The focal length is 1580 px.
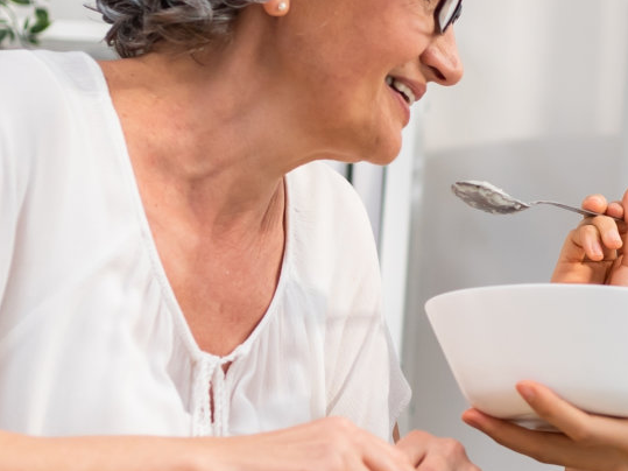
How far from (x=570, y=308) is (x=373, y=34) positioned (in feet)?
0.98

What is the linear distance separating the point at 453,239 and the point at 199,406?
3.99ft

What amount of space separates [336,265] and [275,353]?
0.14 m

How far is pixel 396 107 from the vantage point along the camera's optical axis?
1.22m

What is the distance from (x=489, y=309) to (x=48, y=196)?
307mm

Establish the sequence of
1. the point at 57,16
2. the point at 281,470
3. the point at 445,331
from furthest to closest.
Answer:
the point at 57,16
the point at 445,331
the point at 281,470

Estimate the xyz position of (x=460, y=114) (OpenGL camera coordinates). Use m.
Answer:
(0.22, 0.18, -2.36)

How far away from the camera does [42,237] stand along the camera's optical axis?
3.55 feet

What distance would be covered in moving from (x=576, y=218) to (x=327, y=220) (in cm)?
106

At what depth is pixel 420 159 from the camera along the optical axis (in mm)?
2267

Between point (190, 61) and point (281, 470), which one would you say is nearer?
point (281, 470)

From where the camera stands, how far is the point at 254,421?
46.7 inches

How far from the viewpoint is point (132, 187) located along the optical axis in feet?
3.70

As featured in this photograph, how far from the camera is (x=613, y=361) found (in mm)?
988

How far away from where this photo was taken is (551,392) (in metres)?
1.00

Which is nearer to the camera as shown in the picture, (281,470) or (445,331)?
(281,470)

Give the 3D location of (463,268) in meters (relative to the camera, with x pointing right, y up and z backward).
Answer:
(0.22, -0.05, -2.31)

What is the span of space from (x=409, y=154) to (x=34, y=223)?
3.95ft

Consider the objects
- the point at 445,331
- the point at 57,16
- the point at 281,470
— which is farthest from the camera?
the point at 57,16

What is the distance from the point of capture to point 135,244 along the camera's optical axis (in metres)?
1.12

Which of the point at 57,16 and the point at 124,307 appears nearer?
the point at 124,307

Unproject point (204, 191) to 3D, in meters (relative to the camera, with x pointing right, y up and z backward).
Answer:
(-0.08, 0.03, -1.19)

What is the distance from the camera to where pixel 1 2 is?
2146 millimetres
